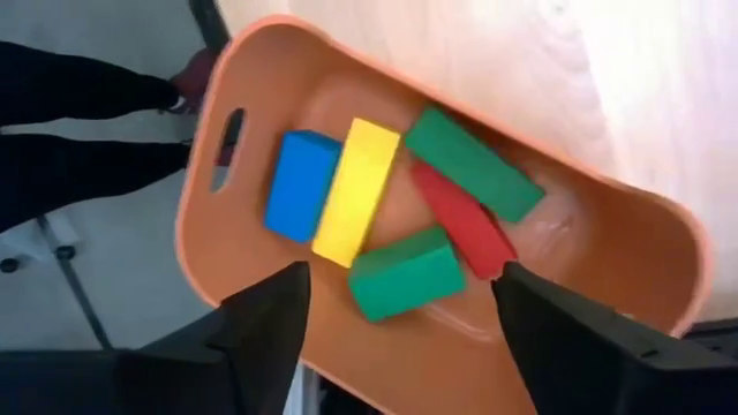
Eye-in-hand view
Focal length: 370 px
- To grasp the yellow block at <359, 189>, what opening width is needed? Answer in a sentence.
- The yellow block at <359, 189> is roughly 0.03m across.
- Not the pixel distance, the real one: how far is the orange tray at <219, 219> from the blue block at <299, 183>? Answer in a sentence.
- The estimated distance from the blue block at <299, 183> to the orange tray at <219, 219> is 0.05m.
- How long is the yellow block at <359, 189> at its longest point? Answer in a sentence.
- The object referred to as the yellow block at <359, 189> is roughly 0.09m long.
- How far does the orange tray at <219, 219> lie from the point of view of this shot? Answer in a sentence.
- The estimated depth of the orange tray at <219, 219> from the camera is 0.21m.
